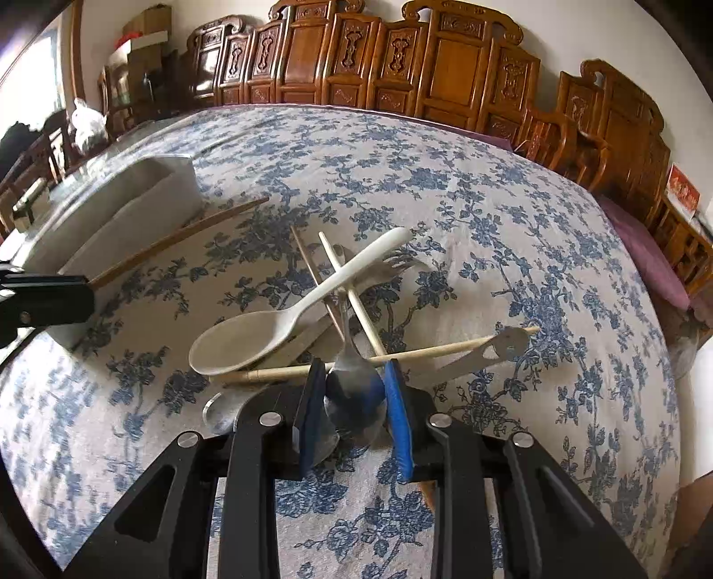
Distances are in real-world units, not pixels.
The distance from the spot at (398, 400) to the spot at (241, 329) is 9.9 cm.
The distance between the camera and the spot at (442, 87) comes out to 84.1 cm.
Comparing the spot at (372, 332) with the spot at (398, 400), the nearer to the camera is the spot at (398, 400).
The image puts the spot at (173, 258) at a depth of 19.1 cm.
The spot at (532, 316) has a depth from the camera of 17.5 cm.
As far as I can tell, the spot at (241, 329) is 14.7 cm from the camera.
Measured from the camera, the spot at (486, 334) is 16.4 cm away.
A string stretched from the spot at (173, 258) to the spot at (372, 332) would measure 17.5 cm.
